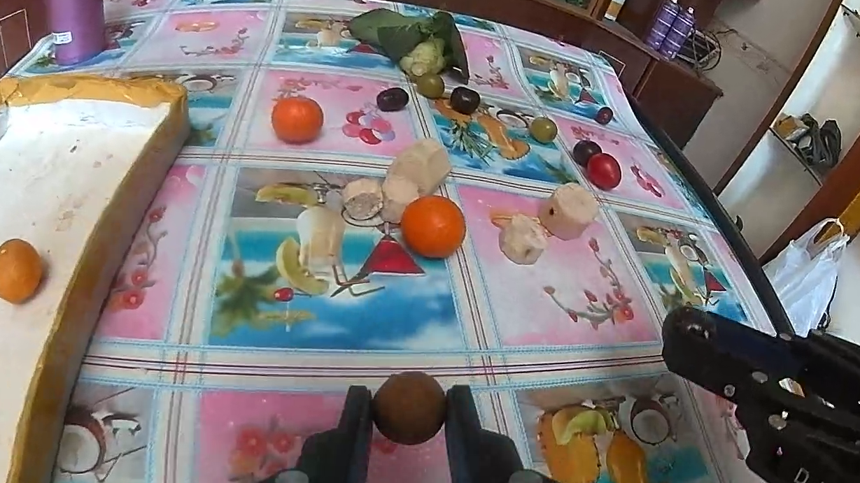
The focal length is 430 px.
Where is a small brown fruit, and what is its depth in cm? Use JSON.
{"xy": [411, 409], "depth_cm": 10.8}
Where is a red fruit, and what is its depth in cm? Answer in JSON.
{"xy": [602, 171], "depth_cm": 33.0}
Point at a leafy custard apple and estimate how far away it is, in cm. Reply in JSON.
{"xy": [425, 51], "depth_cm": 36.0}
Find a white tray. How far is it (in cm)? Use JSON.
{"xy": [85, 196], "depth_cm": 20.4}
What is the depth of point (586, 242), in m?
0.289
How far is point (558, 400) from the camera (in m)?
0.203
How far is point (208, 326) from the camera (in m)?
0.183
